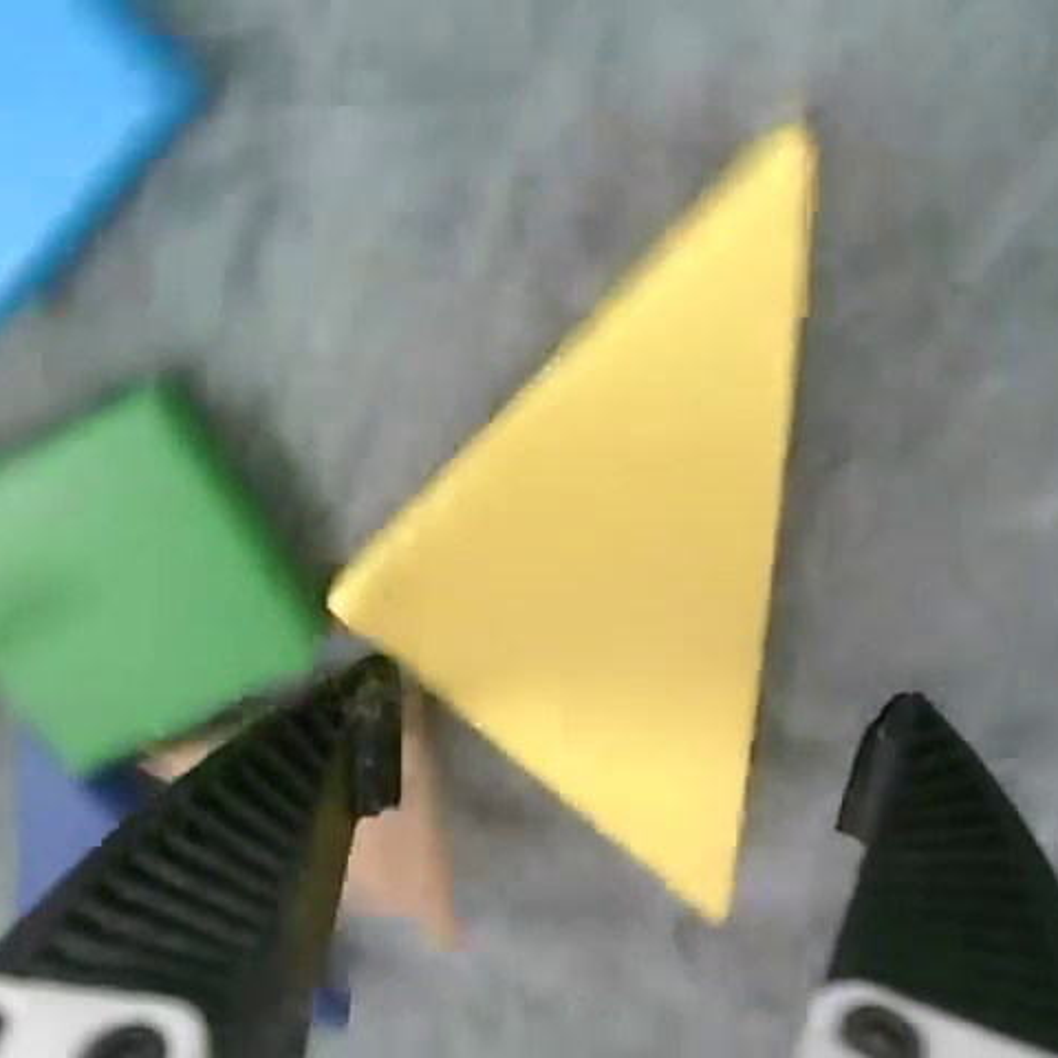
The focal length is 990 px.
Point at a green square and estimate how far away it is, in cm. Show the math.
Location: (102, 574)
Opposite edges: (21, 451), (211, 719)
Size in the image = sqrt((211 - 21)^2 + (719 - 451)^2) = 329 px
True size: about 3.7 cm
Depth = focal length * true size / size in the image = 990 * 3.7 / 329 = 11.1 cm
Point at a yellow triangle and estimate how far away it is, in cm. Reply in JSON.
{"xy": [631, 530], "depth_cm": 10.5}
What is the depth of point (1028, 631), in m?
0.12
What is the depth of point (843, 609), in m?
0.12
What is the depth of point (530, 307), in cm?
10.2
